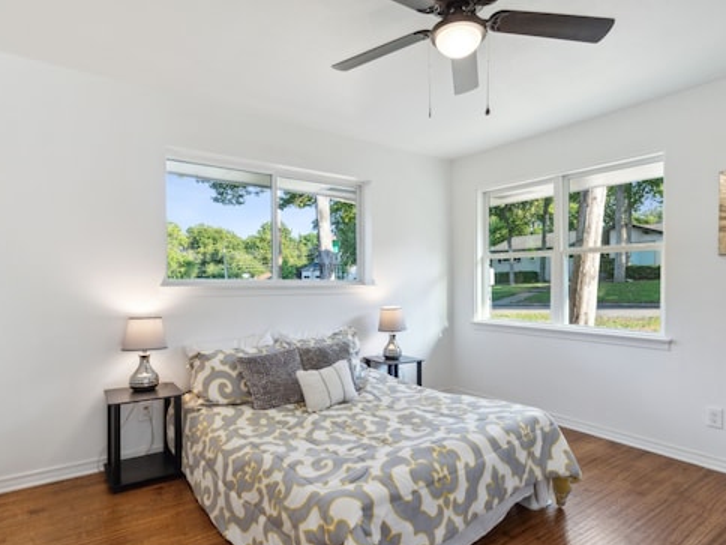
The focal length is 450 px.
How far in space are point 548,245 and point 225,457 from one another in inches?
130

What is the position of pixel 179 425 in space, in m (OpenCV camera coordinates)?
(-1.18, 0.98, 2.89)

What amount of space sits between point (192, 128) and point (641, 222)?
138 inches

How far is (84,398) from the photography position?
2.91 meters

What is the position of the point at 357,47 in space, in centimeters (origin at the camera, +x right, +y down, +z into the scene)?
(-3, -127, 261)

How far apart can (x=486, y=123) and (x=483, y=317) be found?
1.98 metres

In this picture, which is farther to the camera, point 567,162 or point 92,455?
point 567,162

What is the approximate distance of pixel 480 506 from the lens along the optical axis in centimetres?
206

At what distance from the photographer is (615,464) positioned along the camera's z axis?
3074 mm

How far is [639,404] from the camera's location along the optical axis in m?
3.41

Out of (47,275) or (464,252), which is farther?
(464,252)

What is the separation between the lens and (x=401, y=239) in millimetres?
4539

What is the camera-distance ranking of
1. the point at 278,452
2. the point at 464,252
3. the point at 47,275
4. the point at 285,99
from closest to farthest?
the point at 278,452 → the point at 47,275 → the point at 285,99 → the point at 464,252

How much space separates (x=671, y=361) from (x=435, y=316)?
84.0 inches

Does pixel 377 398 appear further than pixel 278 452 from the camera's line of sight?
Yes

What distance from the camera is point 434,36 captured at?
6.26ft

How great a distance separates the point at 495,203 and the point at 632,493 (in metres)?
2.89

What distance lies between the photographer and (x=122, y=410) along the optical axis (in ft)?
9.98

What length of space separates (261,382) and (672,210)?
10.2ft

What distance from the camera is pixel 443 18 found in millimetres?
1931

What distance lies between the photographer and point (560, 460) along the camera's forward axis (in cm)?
242

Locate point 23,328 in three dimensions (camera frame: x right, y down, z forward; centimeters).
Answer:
(-205, 34, 274)

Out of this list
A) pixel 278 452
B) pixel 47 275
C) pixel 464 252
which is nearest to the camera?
pixel 278 452
